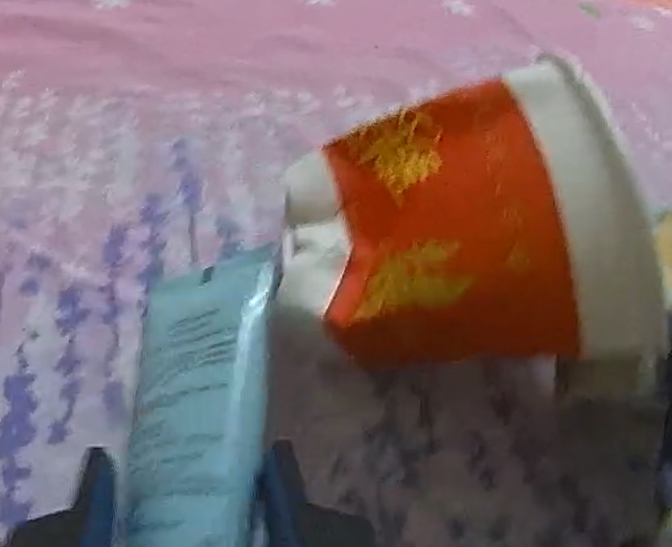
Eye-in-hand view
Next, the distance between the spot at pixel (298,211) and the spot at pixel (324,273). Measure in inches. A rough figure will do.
1 in
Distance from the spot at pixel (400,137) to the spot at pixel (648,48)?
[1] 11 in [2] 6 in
1
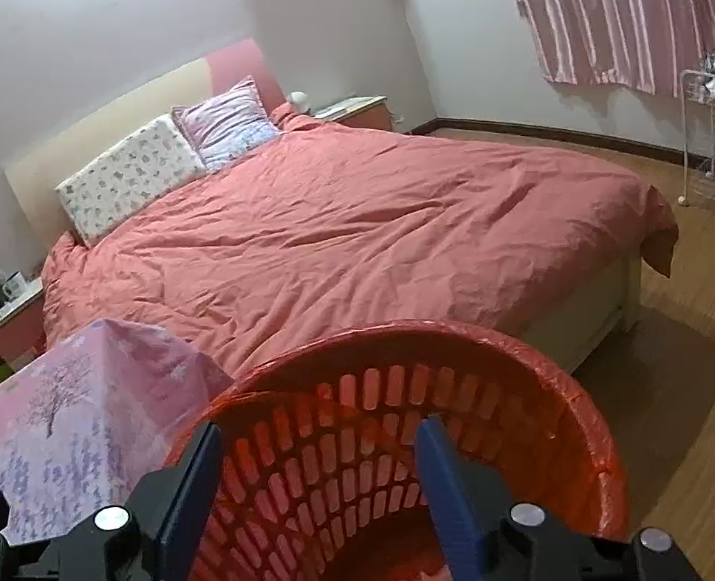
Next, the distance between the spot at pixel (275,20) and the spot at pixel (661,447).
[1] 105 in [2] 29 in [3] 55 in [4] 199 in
1
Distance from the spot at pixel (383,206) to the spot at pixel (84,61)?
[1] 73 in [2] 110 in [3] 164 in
1
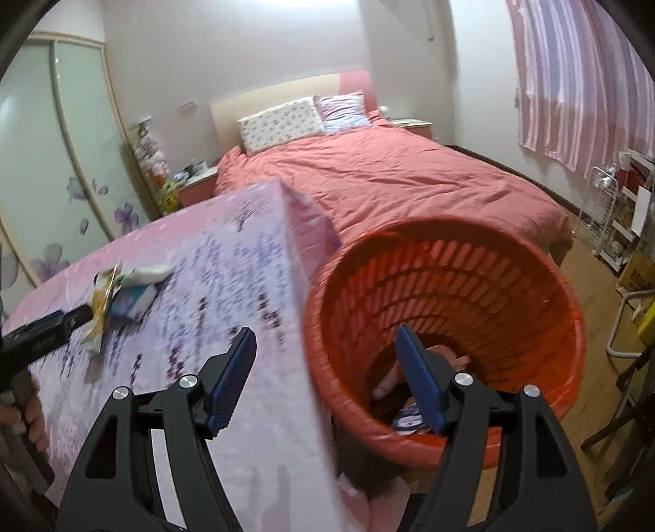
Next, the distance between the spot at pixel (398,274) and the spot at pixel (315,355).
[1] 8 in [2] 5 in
1
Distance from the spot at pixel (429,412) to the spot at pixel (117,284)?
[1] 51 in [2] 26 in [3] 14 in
3
